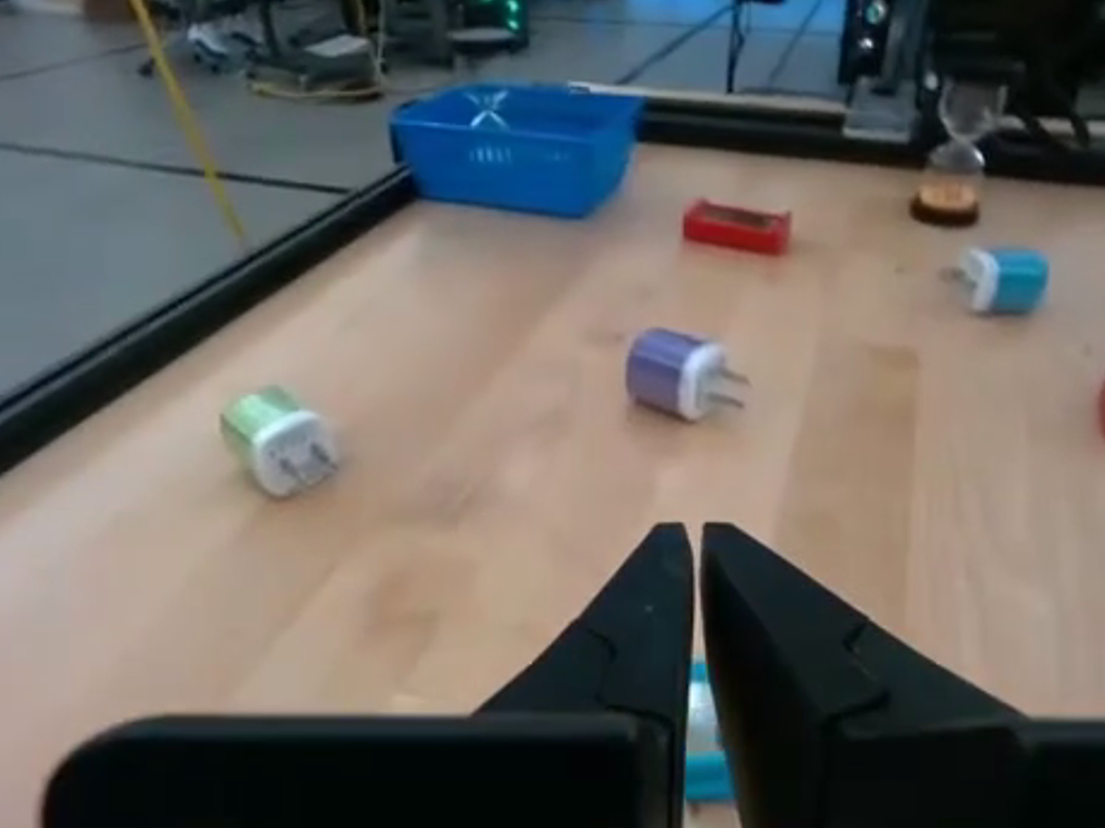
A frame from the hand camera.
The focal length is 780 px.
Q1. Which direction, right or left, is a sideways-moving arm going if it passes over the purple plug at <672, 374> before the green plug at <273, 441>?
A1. Left

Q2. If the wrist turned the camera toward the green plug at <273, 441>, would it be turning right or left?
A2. Left

